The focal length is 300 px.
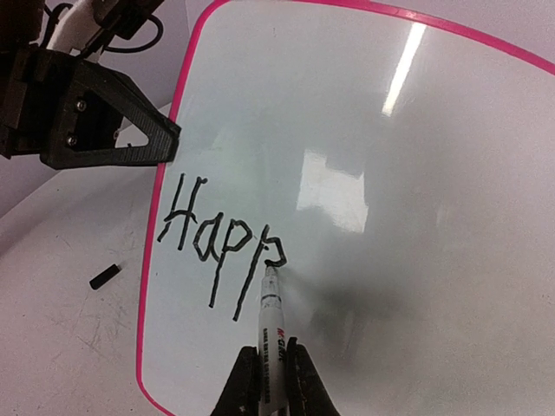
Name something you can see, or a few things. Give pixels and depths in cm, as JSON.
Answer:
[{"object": "white marker", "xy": [271, 321], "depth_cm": 10.6}]

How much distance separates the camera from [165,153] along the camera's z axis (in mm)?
153

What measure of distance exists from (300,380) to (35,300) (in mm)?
404

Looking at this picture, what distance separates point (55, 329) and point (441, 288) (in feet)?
1.271

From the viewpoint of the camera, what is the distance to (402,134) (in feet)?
0.378

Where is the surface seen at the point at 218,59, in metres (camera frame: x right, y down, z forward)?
(-0.027, -0.077, 0.139)

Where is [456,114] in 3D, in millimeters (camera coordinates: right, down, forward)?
(78, -40, 105)

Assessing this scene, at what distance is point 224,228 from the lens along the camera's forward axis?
0.497ft

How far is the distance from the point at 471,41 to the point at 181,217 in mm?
169

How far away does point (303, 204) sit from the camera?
5.33 inches

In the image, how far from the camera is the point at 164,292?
17.2 cm

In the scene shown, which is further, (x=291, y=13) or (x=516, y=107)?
(x=291, y=13)

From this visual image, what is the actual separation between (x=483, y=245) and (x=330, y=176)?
0.077 meters

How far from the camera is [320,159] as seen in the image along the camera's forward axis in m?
0.130

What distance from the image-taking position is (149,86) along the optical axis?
0.639m

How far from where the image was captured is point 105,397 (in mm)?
227

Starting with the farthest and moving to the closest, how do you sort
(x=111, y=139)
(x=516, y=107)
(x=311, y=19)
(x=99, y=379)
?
(x=99, y=379)
(x=111, y=139)
(x=311, y=19)
(x=516, y=107)

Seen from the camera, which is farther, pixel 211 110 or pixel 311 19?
pixel 211 110
